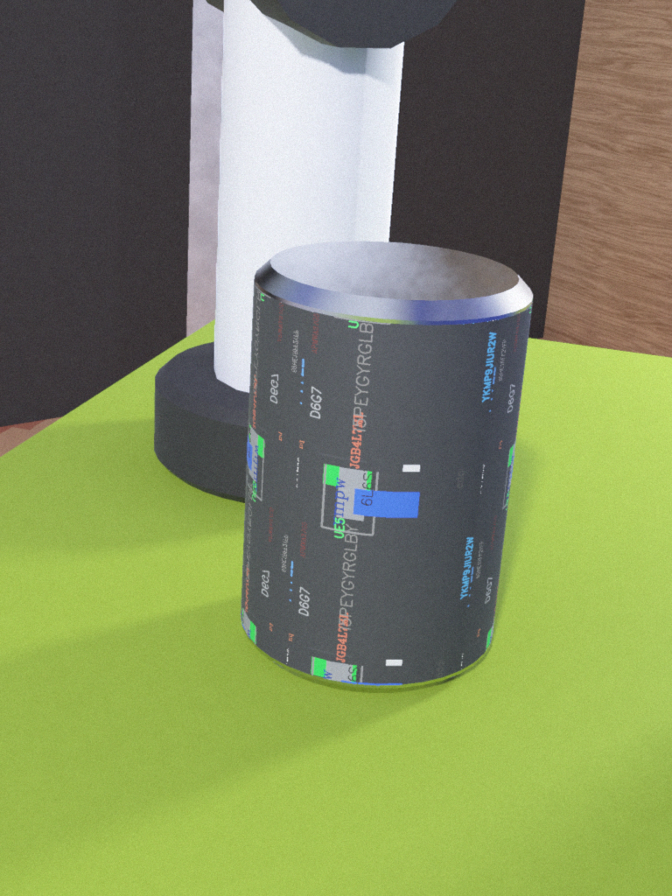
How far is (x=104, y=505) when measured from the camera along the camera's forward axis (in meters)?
0.45

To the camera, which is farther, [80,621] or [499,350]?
[80,621]

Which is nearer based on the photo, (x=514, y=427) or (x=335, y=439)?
(x=335, y=439)

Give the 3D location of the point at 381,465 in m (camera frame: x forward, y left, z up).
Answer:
(0.317, -0.011, -0.004)

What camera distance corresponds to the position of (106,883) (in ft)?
0.88

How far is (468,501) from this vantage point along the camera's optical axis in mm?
329

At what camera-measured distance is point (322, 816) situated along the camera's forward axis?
295mm

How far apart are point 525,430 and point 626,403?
0.07 metres

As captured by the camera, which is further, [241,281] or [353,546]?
[241,281]

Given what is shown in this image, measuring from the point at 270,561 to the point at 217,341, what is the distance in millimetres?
155

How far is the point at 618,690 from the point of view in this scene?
0.35 metres

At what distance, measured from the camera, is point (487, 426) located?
32.4 cm

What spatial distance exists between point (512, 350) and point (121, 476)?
200 mm

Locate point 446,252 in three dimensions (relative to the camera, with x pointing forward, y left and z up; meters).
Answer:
(0.359, -0.031, 0.055)

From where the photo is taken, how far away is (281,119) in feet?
1.40

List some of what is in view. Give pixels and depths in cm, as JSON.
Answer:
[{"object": "can", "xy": [380, 459], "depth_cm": 31.7}]

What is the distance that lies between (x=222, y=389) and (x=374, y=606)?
15.8cm

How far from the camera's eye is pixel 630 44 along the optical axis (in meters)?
3.72
